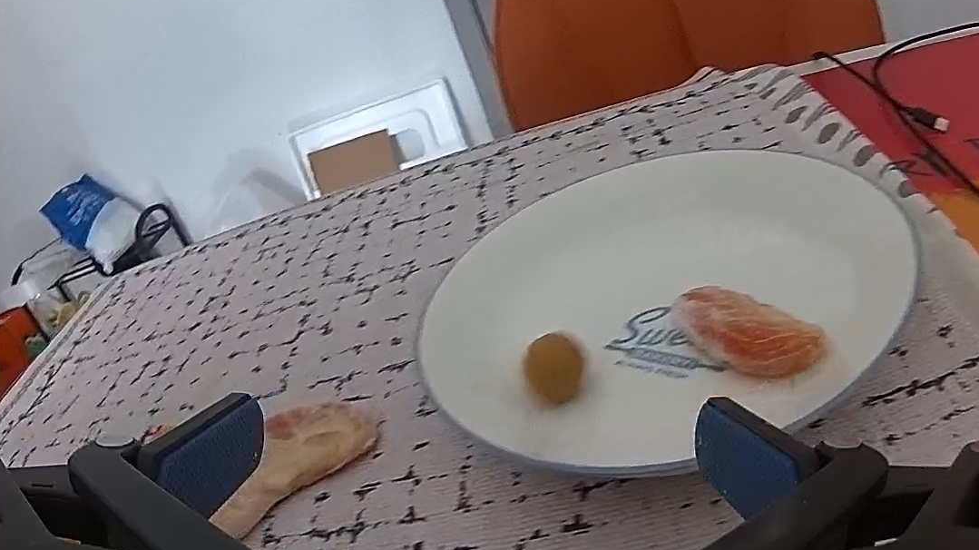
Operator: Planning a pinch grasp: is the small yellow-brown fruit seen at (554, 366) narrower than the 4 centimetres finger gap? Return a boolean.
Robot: true
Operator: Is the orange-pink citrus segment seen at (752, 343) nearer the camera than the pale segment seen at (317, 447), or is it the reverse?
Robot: Should be the orange-pink citrus segment.
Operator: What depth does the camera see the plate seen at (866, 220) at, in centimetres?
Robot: About 24.8 centimetres from the camera.
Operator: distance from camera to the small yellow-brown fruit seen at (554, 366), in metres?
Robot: Roughly 0.258 metres.
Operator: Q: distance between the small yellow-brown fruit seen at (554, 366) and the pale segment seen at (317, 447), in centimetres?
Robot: Close to 11.0 centimetres.
